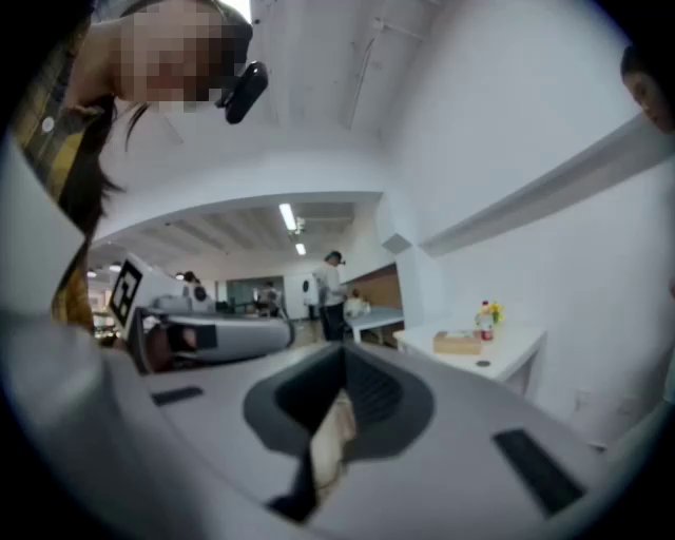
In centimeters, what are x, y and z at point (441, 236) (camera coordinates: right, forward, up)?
(83.7, 118.9, 25.5)

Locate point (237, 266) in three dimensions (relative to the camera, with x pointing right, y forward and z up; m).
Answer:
(-4.529, 6.244, 0.040)

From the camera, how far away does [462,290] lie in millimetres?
1065

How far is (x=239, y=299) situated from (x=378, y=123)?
7.313m

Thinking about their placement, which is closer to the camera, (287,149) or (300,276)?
(287,149)

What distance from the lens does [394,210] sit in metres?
1.436

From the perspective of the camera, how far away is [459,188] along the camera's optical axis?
813 millimetres

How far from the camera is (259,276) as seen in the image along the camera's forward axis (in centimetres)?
631.3

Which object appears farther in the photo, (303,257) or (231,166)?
(303,257)

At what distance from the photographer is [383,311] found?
7.443 feet

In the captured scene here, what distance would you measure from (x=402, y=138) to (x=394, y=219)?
85.7cm

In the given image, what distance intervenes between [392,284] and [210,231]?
5422 mm

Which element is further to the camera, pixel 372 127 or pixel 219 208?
pixel 372 127

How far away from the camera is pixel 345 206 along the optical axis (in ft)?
11.665

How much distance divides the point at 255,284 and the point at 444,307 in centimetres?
679.1

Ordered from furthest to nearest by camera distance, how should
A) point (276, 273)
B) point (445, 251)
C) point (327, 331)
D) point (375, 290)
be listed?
1. point (276, 273)
2. point (375, 290)
3. point (327, 331)
4. point (445, 251)

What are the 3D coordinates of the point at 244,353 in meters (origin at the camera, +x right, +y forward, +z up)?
(-0.074, 0.101, -0.066)

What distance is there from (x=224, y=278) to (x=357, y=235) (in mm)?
6169

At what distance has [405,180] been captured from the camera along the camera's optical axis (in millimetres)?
1396

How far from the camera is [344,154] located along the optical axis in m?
1.554

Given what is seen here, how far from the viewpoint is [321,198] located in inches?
61.41

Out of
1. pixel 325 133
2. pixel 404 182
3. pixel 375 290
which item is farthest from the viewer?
pixel 375 290

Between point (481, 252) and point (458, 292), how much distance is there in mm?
393
